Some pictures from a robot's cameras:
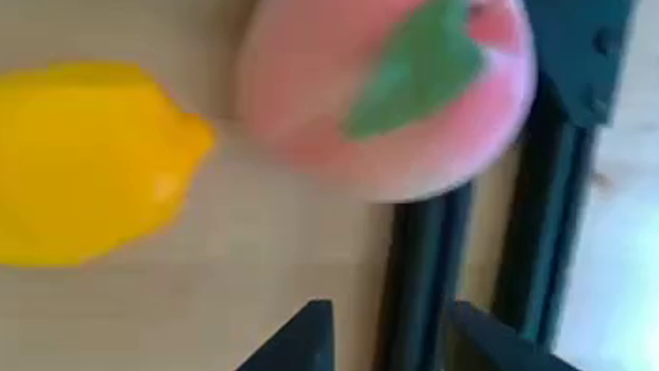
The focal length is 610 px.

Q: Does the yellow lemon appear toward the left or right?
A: left
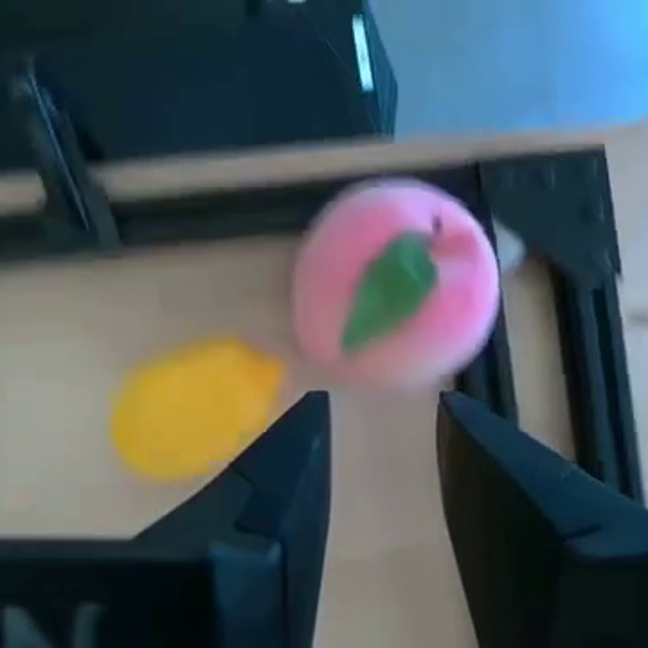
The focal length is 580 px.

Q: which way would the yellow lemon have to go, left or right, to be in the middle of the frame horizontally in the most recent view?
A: right
